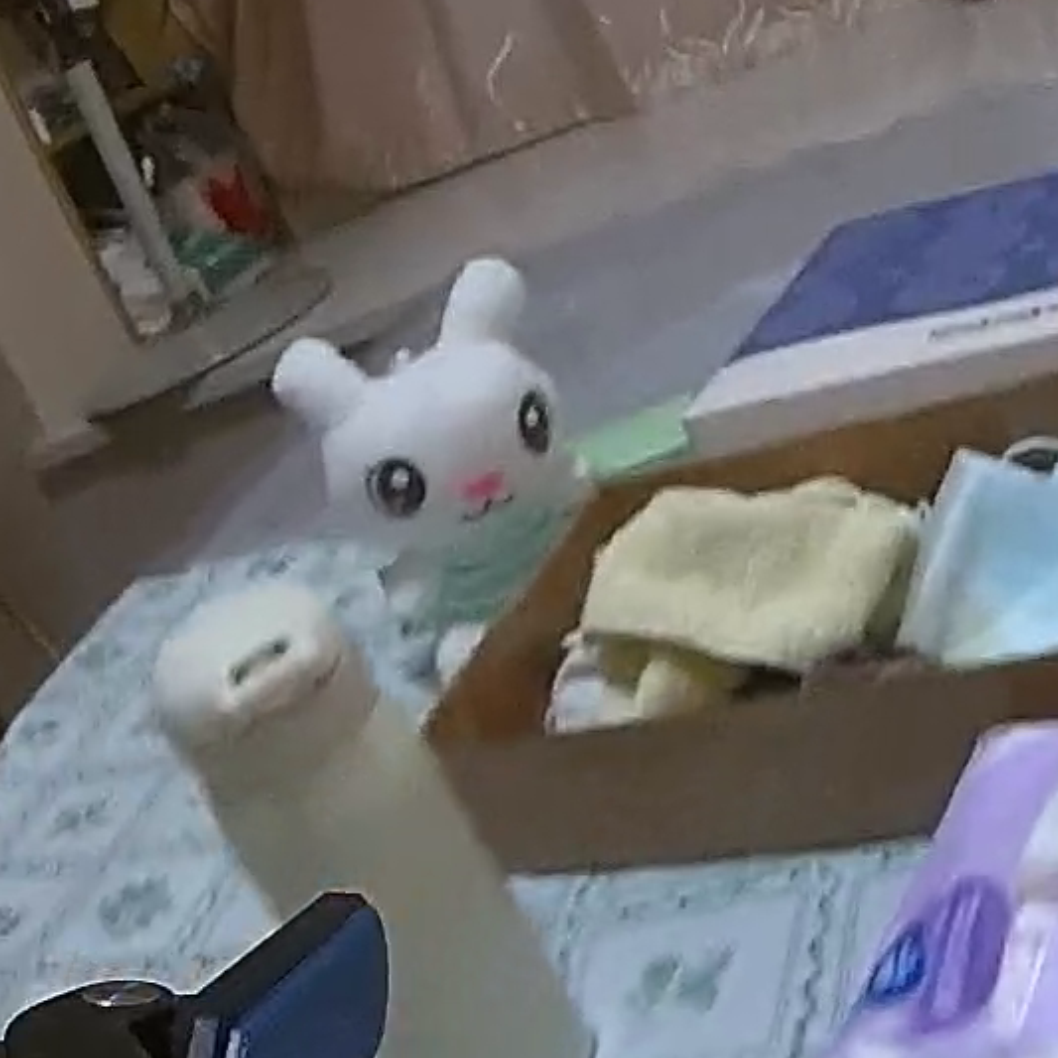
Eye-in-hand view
Prompt: Determine whether the yellow towel near (x=796, y=576) is narrower than 0.03 m. Answer yes or no.
Response: no

Prompt: Measure the yellow towel near (x=796, y=576) for me, longest side. [metres]
Response: 0.112 m

Prompt: Which of these is closer to the viewer: the cardboard box near (x=830, y=765) or the white bunny plush?
Response: the cardboard box

